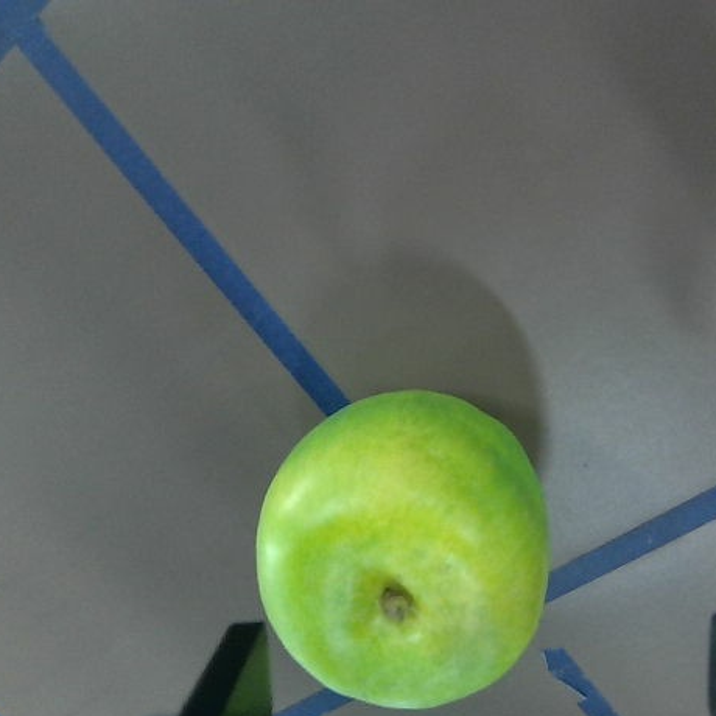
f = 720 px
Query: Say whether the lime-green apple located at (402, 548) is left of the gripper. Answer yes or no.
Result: yes
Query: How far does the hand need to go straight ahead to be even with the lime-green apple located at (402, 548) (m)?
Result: about 0.01 m
